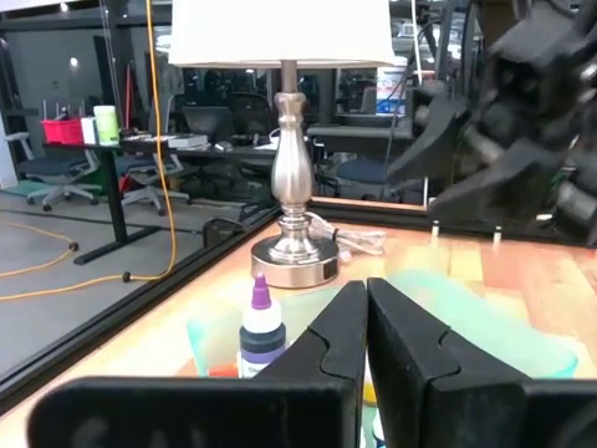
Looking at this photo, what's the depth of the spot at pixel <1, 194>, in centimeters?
approximately 368.6 cm

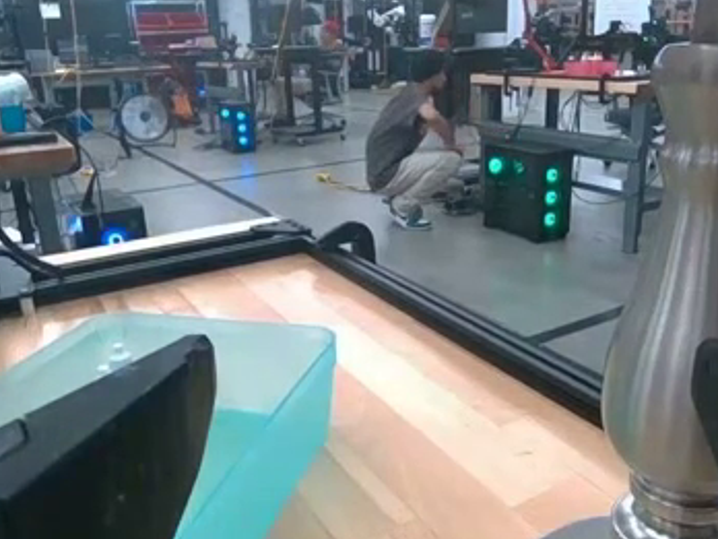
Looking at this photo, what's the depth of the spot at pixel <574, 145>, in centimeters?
approximately 368.8 cm

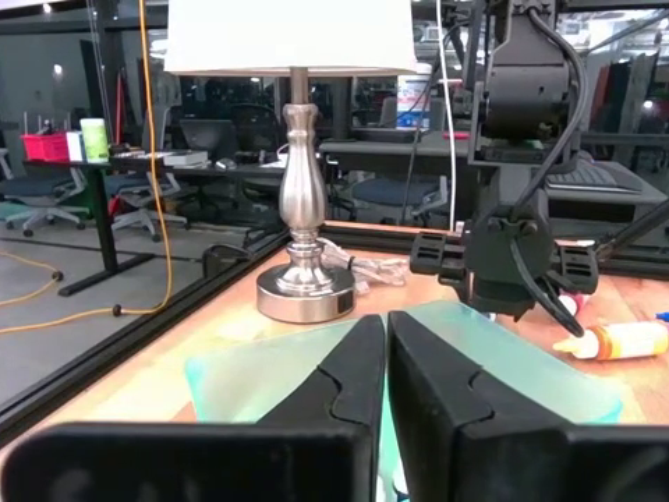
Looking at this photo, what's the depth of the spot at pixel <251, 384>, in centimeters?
approximately 33.2 cm

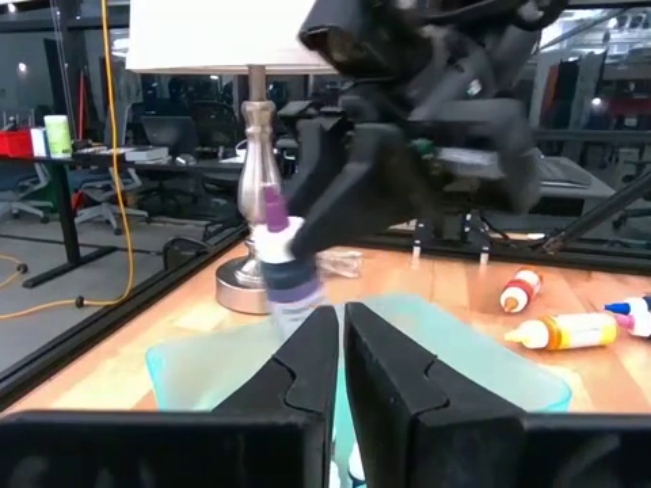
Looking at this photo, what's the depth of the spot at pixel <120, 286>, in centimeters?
approximately 217.4 cm

